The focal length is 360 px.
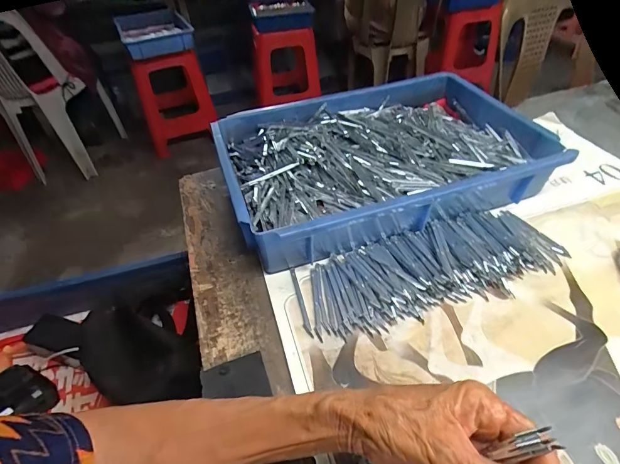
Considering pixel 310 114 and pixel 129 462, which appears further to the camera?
pixel 310 114

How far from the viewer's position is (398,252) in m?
0.43

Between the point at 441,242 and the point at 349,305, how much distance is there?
0.469 feet

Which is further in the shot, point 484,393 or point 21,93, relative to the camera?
point 21,93

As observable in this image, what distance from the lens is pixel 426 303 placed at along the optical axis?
0.39 metres

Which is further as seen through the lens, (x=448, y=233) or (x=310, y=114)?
(x=310, y=114)

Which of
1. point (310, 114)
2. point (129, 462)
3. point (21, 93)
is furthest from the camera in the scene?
point (21, 93)

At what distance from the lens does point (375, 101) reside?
624mm

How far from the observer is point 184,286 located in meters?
0.63

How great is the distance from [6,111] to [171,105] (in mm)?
947

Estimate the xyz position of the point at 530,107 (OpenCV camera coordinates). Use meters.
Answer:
(0.418, -0.236, 0.674)

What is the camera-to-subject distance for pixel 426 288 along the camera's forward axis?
0.39 meters

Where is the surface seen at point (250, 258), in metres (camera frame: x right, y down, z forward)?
(-0.076, 0.034, 0.458)

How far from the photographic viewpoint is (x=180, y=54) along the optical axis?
1.69 meters

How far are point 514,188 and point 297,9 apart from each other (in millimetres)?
1788

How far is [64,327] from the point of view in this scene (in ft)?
1.77

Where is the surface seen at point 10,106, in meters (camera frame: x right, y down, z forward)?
(-1.725, -0.722, 2.052)

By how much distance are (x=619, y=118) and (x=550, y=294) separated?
0.50 m

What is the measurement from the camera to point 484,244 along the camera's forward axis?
42.6 cm

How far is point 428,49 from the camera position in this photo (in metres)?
1.87

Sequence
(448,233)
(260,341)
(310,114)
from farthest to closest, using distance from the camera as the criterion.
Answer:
(310,114), (448,233), (260,341)

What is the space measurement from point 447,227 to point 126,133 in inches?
101.35

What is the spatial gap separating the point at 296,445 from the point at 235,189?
293 mm
